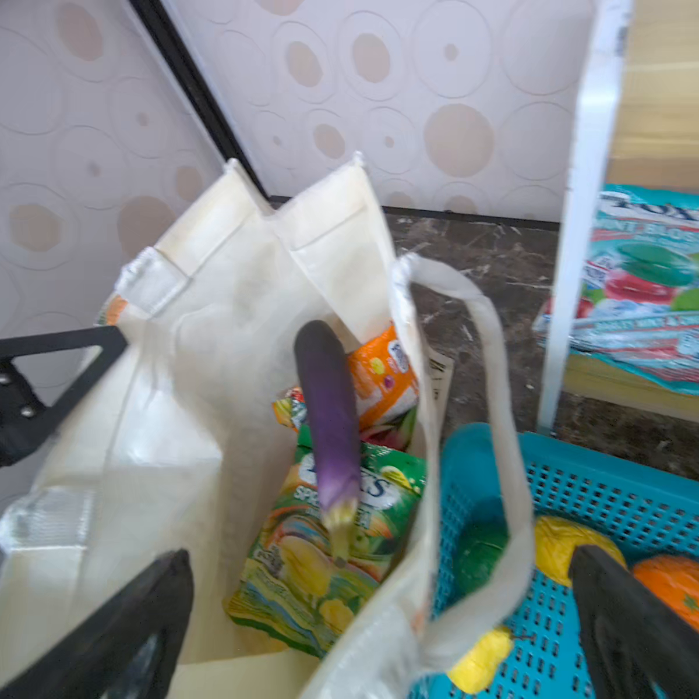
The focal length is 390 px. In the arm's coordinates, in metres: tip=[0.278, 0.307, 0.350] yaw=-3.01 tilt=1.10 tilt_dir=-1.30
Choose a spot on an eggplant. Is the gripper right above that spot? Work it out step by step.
Eggplant: at (318, 350)
Where the gripper would land: (428, 594)
Offset right in the image ≈ -0.105 m
Offset up in the image ≈ 0.191 m
Image right, in the arm's axes = (cos(yaw), sin(yaw)) = (cos(-3.01), sin(-3.01)) = (-0.991, -0.131)
Image up, in the arm's axes = (-sin(yaw), cos(yaw)) = (0.131, -0.991)
Move = offset right · image right + offset up · image up = -0.105 · (-0.991, -0.131) + 0.191 · (0.131, -0.991) = (0.129, -0.176) m
Goal = tip + move = (0.278, 0.307) + (0.129, -0.176) = (0.407, 0.131) m
Distance to move = √(0.129² + (-0.176)²) = 0.218 m
Lined up (within 0.02 m)? 0.218 ≥ 0.02, so no
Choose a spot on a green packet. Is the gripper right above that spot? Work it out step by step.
Green packet: at (298, 598)
Where the gripper would land: (428, 594)
Offset right in the image ≈ -0.123 m
Offset up in the image ≈ 0.010 m
Image right, in the arm's axes = (cos(yaw), sin(yaw)) = (cos(-3.01), sin(-3.01)) = (-0.991, -0.131)
Image up, in the arm's axes = (-sin(yaw), cos(yaw)) = (0.131, -0.991)
Move = offset right · image right + offset up · image up = -0.123 · (-0.991, -0.131) + 0.010 · (0.131, -0.991) = (0.123, 0.006) m
Goal = tip + move = (0.278, 0.307) + (0.123, 0.006) = (0.401, 0.313) m
Distance to move = √(0.123² + 0.006²) = 0.123 m
Lined up (within 0.02 m)? 0.123 ≥ 0.02, so no
